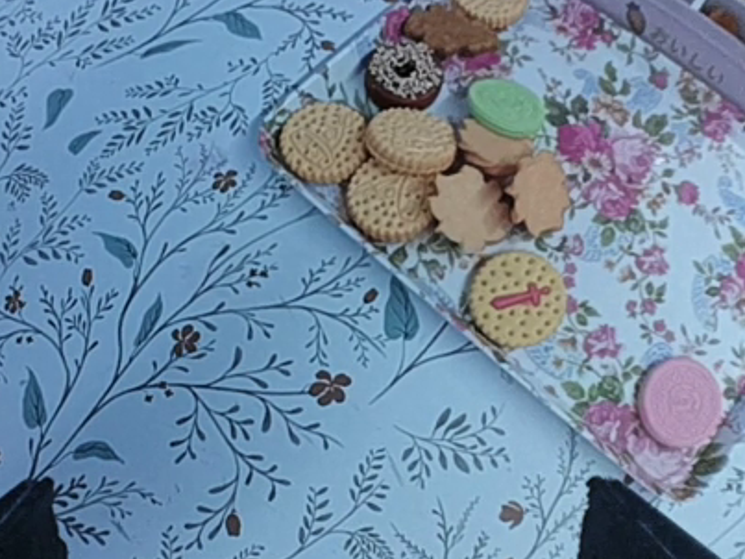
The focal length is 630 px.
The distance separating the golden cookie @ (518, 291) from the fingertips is 0.219 m.
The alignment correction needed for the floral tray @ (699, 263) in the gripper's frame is 0.200 m to the right and 0.066 m down.
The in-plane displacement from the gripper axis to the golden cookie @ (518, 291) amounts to 0.095 m to the right and 0.075 m down.
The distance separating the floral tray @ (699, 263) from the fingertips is 0.282 m.
